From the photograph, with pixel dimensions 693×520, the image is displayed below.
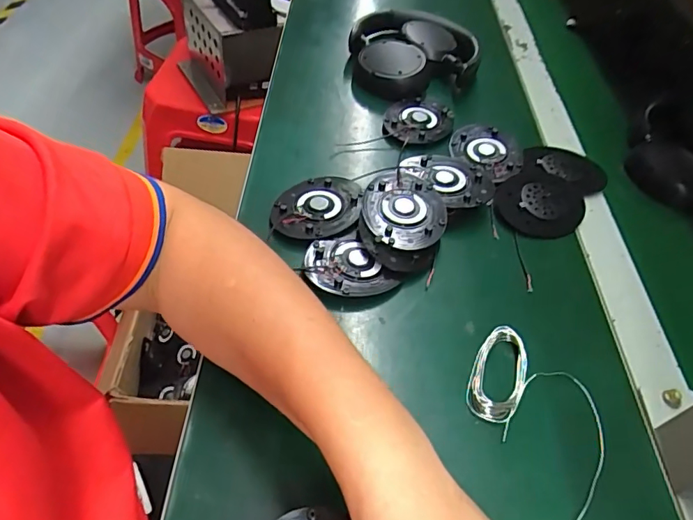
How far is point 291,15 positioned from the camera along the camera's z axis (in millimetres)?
661

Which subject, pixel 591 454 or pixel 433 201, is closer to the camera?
pixel 591 454

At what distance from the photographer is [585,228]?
431 millimetres

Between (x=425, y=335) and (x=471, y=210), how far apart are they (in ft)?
0.41

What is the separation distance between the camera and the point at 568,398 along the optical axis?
0.32m

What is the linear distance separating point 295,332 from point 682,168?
0.46 m

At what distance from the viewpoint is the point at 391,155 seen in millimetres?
470

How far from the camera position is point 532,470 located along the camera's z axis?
0.29 m

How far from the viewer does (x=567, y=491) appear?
287 mm

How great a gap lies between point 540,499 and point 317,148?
0.35 m

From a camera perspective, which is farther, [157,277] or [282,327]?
[157,277]

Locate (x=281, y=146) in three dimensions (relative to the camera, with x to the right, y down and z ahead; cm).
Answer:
(-6.3, -11.0, 46.8)

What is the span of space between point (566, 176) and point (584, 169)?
2.9 centimetres

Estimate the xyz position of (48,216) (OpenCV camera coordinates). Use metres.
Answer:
(-0.130, -0.019, 0.212)

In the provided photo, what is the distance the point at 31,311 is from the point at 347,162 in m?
0.30

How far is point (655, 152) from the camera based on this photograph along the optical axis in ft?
1.64

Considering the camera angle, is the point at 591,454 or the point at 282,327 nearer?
the point at 282,327

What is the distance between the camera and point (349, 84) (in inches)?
21.81

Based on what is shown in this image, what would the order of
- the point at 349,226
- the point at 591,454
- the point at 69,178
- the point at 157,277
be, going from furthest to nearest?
the point at 349,226, the point at 591,454, the point at 157,277, the point at 69,178

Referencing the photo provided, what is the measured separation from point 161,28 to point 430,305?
4.813ft

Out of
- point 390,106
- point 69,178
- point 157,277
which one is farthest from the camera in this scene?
point 390,106

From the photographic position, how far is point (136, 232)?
254mm

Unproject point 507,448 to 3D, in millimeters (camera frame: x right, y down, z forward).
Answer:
(99, 116, 300)
